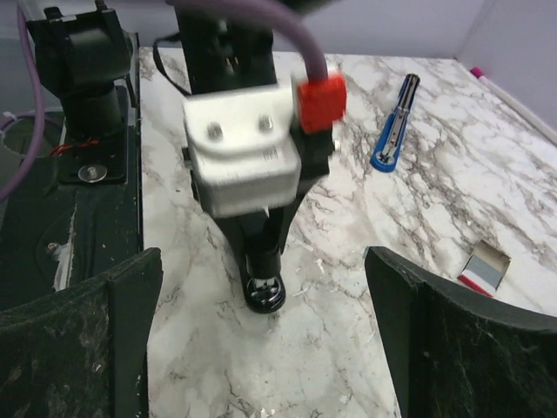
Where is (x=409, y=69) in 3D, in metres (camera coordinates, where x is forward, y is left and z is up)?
(0.728, -0.277, 0.302)

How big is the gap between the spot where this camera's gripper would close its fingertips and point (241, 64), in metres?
0.116

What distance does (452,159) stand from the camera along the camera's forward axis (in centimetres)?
53.3

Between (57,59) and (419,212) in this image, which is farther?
(419,212)

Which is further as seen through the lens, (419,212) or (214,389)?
(419,212)

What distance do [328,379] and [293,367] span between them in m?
0.031

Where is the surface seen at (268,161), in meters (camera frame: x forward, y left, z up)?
(0.129, 0.004, 0.018)

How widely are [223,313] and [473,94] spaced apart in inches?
26.85

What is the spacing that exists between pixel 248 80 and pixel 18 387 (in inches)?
6.99

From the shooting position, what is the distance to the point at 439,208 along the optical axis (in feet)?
1.490

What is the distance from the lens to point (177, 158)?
0.436 metres

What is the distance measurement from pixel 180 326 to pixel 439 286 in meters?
0.255

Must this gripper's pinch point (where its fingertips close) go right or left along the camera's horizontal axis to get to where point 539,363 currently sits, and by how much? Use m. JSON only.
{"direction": "right", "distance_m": 0.048}

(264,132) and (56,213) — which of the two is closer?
(264,132)

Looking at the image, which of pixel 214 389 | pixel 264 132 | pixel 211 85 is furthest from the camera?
pixel 214 389

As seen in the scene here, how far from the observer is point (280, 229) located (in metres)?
0.260

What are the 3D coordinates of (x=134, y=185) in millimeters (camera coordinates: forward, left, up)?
(397, 170, 30)

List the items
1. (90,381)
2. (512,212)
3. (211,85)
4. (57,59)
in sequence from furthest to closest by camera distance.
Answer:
1. (512,212)
2. (57,59)
3. (211,85)
4. (90,381)

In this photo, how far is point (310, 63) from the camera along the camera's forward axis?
116mm

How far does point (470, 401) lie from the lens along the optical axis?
7.4 cm

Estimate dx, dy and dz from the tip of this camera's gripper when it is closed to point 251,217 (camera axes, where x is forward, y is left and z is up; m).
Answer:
(0.142, 0.018, 0.013)

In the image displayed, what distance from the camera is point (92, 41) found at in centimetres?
33.4

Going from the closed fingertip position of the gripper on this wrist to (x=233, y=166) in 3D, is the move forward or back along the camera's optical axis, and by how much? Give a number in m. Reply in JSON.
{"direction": "back", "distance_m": 0.022}

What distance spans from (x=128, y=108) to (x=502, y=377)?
0.521 metres

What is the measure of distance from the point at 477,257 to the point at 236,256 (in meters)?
0.295

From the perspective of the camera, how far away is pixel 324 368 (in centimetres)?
29.5

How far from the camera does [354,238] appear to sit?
39.7cm
